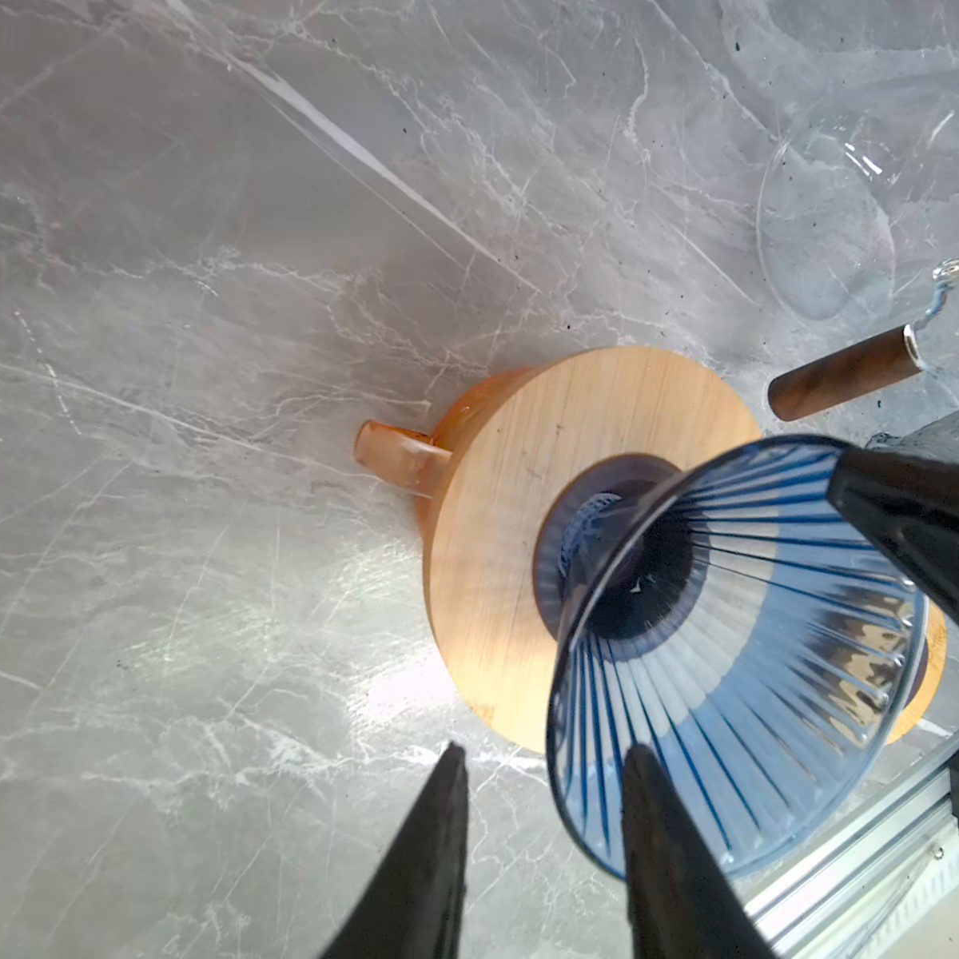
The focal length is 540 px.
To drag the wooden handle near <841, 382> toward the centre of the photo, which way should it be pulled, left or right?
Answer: Left.
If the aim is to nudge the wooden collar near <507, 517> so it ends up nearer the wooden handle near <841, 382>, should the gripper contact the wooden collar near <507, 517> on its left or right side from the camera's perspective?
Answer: Left.
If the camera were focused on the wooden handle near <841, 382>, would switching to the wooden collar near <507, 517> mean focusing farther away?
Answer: No.
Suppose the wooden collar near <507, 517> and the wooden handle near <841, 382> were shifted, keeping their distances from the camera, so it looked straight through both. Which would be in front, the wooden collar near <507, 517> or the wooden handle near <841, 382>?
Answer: The wooden collar.
